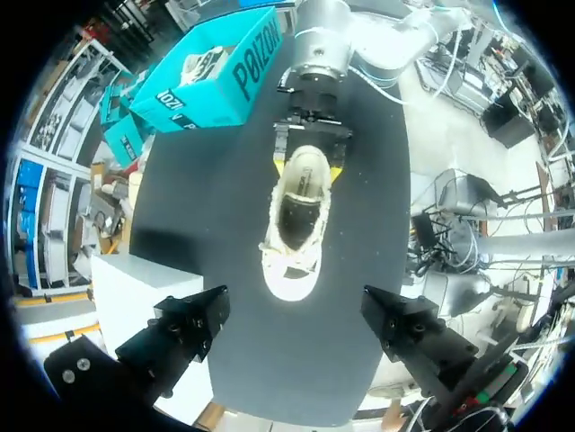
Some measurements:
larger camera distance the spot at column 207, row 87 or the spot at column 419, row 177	spot at column 419, row 177
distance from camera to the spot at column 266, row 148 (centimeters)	36.4
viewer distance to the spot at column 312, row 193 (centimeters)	31.6
